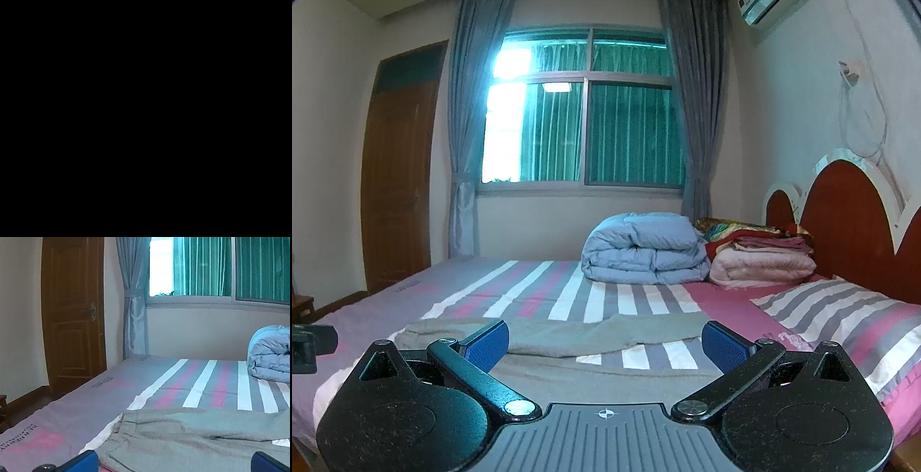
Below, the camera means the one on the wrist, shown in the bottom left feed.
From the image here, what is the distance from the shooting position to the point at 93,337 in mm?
2517

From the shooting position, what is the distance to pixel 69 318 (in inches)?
102.28

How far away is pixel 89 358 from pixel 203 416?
2017 millimetres

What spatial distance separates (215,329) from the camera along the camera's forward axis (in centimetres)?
204.2

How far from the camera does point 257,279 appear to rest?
1.93 metres

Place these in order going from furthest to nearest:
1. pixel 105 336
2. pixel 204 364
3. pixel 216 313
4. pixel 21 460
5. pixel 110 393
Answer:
pixel 105 336 → pixel 216 313 → pixel 204 364 → pixel 110 393 → pixel 21 460

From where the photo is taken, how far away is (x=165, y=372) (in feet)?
4.34

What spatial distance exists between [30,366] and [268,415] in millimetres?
2653

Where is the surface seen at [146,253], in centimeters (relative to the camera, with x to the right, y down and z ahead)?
(-0.9, -95.7, 208.5)

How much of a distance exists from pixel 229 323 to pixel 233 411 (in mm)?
1393

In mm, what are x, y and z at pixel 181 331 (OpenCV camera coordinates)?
(327, -222, 2160)

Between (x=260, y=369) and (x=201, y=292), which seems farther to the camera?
(x=201, y=292)

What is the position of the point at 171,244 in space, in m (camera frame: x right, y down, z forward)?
(0.225, -1.106, 2.159)

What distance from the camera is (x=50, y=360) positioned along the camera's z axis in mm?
2813

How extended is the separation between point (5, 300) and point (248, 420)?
2576 millimetres

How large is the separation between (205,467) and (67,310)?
247.8cm

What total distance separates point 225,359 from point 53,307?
2.04 m

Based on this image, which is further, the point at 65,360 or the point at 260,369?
the point at 65,360

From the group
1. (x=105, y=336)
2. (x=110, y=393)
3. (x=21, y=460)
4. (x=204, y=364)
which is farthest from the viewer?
(x=105, y=336)

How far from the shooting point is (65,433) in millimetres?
689

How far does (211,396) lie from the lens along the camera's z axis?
930mm

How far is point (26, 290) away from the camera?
249.8cm

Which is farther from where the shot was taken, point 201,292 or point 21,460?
point 201,292
